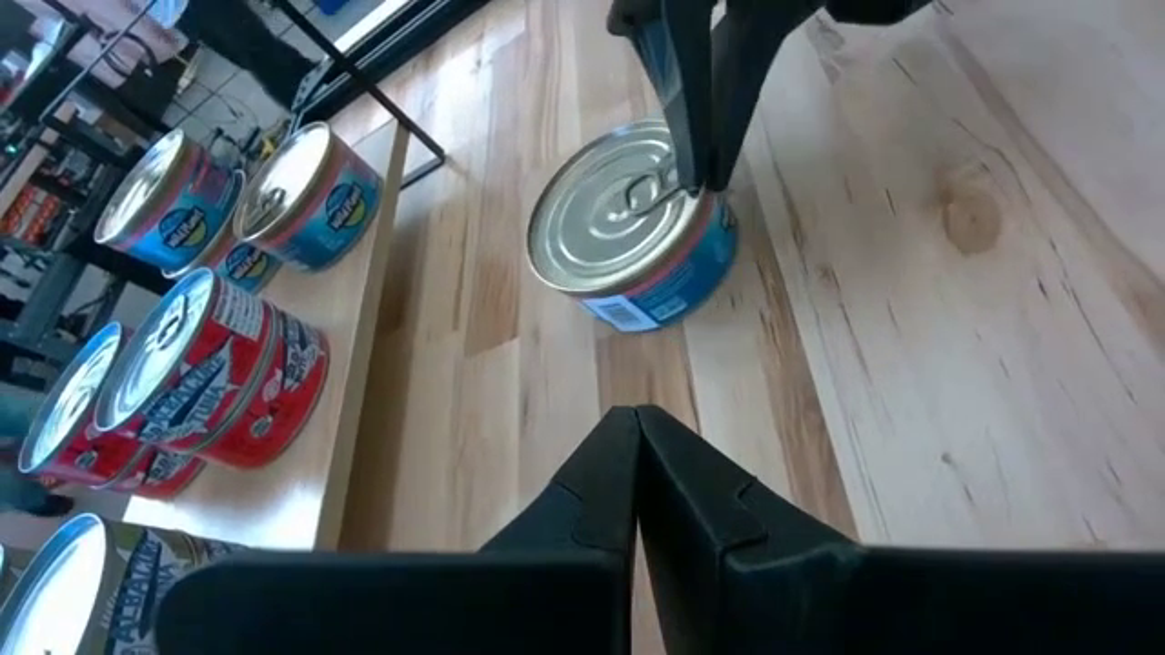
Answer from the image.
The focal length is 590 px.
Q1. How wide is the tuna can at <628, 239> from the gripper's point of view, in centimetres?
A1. The true width of the tuna can at <628, 239> is 6.3 cm.

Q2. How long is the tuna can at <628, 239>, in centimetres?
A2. The estimate for the length of the tuna can at <628, 239> is 8.8 cm.

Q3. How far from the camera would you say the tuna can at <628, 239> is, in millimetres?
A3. The distance from the camera to the tuna can at <628, 239> is 233 mm.

